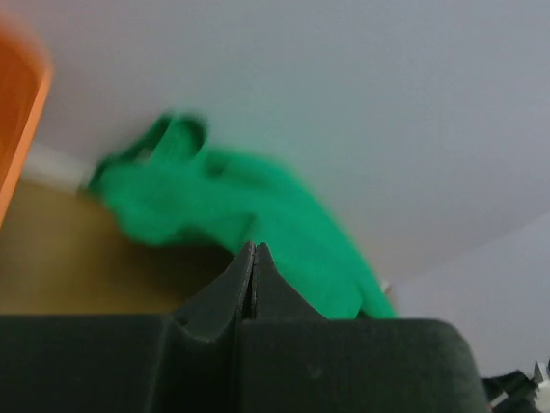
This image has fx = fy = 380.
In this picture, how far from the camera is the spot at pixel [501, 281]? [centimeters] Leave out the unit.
84.7
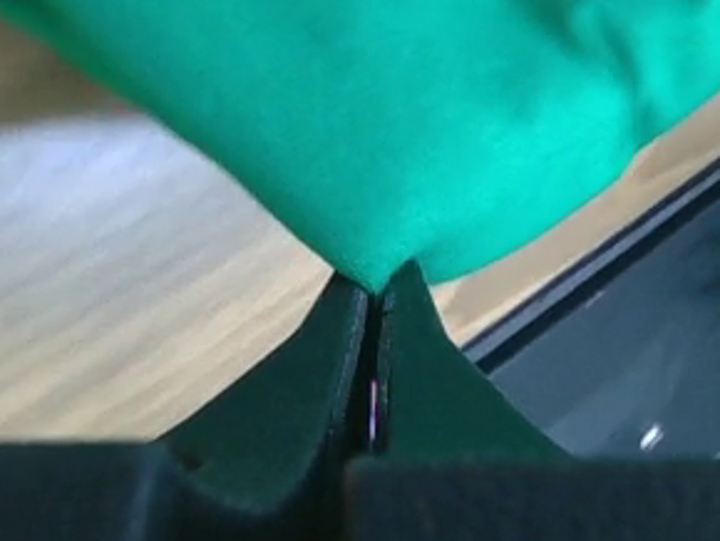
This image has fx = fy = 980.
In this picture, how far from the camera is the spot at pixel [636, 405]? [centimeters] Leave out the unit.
40.8
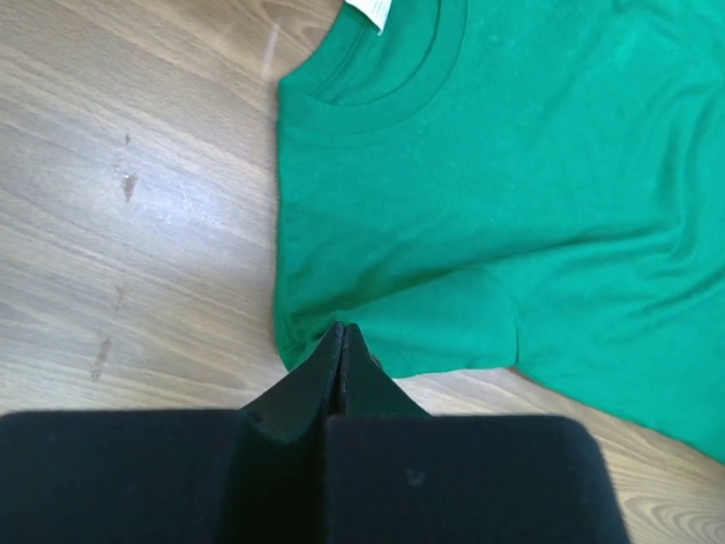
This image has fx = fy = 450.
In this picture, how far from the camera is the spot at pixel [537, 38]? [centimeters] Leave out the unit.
33.2
